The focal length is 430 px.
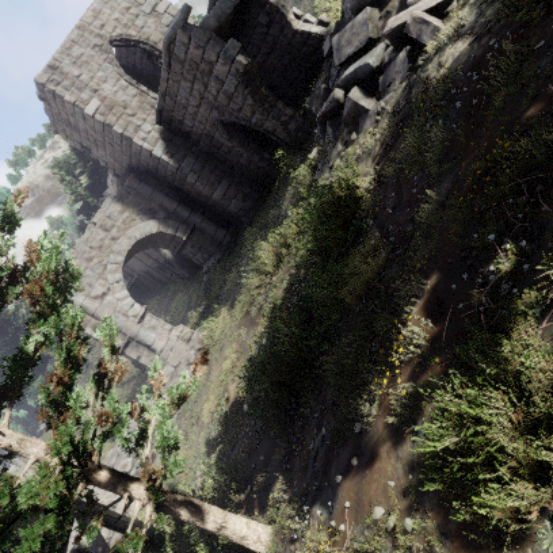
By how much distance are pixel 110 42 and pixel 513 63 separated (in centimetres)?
1608

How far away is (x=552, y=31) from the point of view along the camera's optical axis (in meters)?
4.75

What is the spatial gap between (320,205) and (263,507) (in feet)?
18.2

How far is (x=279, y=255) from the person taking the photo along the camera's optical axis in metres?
12.2

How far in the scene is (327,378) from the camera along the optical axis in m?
6.48

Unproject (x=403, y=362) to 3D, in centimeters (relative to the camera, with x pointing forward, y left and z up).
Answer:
(462, -124, -87)

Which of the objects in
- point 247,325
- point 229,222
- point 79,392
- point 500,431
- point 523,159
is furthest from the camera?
point 229,222

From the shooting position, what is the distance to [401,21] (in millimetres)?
7587

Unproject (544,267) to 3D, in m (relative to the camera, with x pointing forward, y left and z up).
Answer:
(3.56, -1.97, 0.07)

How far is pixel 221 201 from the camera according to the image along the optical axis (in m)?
17.7

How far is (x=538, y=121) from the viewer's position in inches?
171

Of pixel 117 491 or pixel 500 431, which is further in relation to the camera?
pixel 117 491

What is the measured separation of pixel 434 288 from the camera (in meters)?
4.67

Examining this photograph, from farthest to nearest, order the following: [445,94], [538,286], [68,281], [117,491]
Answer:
[68,281], [445,94], [117,491], [538,286]

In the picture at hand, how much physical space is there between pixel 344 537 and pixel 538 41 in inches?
217

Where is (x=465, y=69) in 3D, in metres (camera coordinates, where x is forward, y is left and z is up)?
(5.91, -2.38, 2.66)

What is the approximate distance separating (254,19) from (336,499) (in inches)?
564

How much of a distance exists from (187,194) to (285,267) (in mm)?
9387

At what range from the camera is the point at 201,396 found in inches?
567

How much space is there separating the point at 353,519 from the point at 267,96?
36.3 ft

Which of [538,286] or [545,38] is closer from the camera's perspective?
[538,286]

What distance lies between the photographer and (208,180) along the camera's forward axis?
55.5 ft

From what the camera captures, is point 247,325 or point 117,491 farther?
point 247,325
